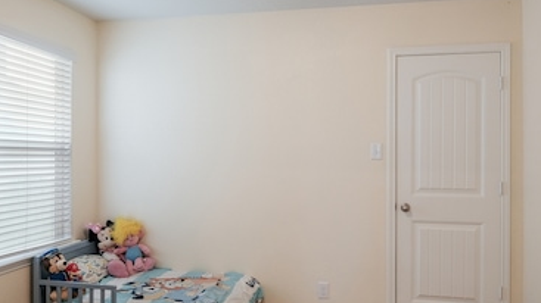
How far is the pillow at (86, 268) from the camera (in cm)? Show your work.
Edge pixels: (68, 265), (107, 265)
Physical size ≈ 28.8 cm
Size in pixels = 107 - 68 = 39 px
Focal length ≈ 380 px
Depth = focal length · physical size / size in pixels = 380 · 28.8 / 39 = 280.6 cm
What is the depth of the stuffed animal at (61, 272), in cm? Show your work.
Edge pixels: (54, 248), (54, 299)
Physical size ≈ 35.2 cm
Size in pixels = 299 - 248 = 51 px
Depth = focal length · physical size / size in pixels = 380 · 35.2 / 51 = 262.3 cm
